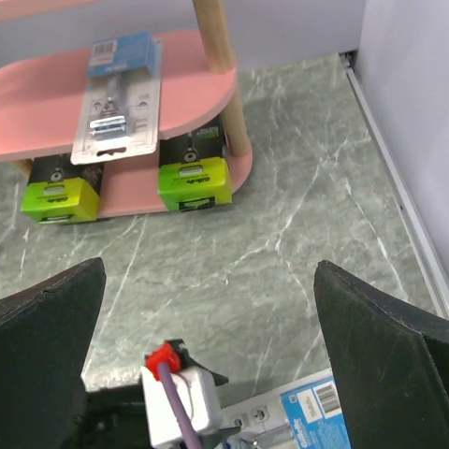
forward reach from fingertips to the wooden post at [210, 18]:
33 centimeters
